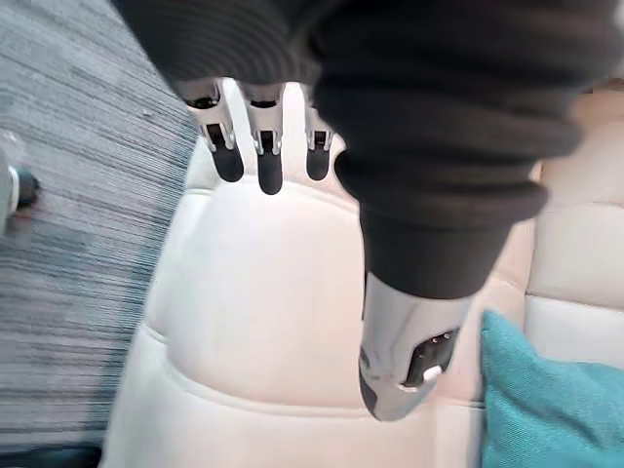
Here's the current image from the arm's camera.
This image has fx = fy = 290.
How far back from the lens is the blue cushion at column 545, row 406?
about 36.2 cm
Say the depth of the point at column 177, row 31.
about 6.3 cm
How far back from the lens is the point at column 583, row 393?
about 34.7 cm
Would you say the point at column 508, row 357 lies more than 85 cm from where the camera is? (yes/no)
no
